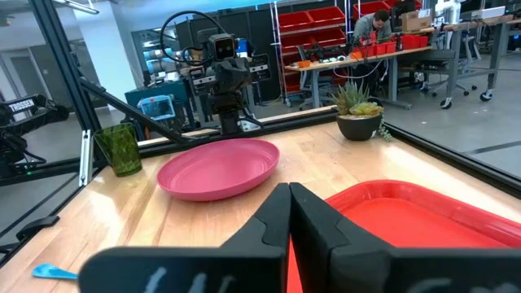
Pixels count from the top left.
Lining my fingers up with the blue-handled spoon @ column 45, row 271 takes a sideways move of 0.302 metres to the left.
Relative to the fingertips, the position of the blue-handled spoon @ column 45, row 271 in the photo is lower.
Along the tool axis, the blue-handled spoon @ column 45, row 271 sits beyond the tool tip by 0.172 metres.
